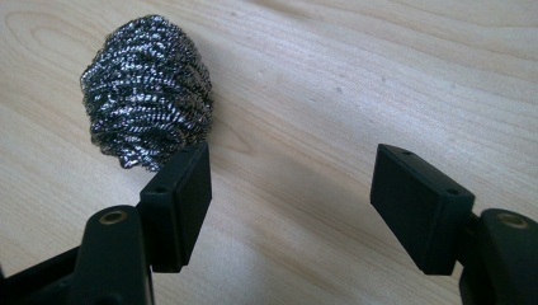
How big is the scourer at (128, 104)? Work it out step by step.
Actual size ~ 5.2 cm
Edges: (90, 129), (199, 59)
Size in the image = sqrt((199 - 90)**2 + (129 - 59)**2) = 130 px
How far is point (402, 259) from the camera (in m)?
0.13
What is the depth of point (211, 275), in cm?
13.5
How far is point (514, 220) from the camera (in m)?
0.06
